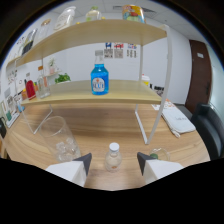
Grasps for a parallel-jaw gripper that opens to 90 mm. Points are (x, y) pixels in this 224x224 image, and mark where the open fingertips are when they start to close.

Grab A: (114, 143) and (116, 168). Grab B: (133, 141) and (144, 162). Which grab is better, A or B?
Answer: A

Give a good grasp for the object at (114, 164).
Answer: [[97, 158], [130, 152]]

